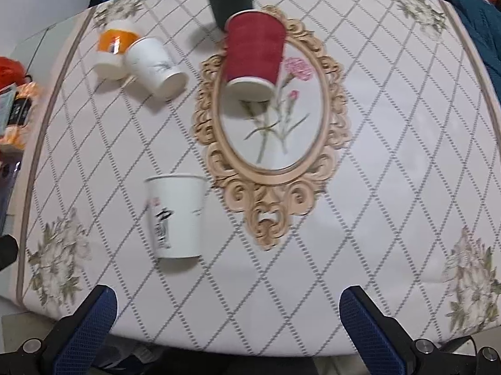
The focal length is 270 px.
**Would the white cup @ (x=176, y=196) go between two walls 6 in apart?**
yes

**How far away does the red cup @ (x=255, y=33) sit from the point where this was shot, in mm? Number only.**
296

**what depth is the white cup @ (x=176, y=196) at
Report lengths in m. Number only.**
0.287

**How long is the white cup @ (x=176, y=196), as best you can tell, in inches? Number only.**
3.6

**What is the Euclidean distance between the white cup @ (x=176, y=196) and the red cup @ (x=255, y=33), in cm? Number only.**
23.2

